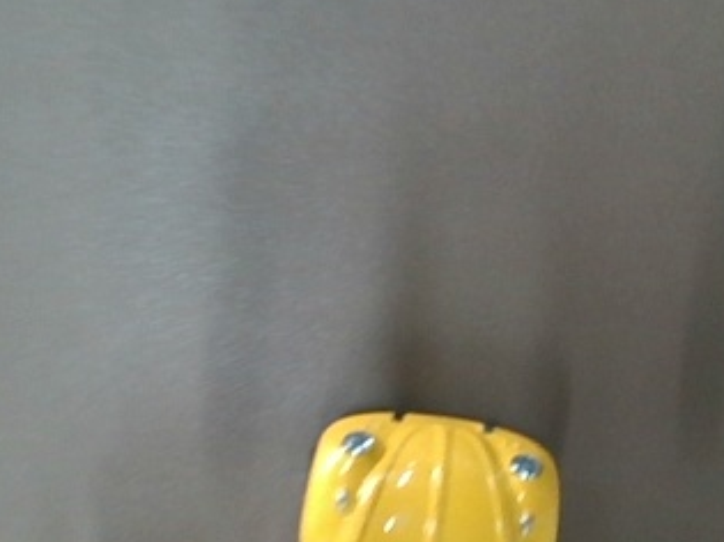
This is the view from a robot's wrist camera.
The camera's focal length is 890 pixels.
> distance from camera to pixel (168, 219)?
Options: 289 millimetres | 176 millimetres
176 millimetres
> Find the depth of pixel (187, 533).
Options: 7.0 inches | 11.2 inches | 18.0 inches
7.0 inches
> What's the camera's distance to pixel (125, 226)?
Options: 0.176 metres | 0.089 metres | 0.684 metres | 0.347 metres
0.176 metres
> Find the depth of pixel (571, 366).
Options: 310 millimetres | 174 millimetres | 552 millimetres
174 millimetres
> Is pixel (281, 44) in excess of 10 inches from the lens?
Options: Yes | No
No
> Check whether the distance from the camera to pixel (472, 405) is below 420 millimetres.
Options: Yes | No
Yes
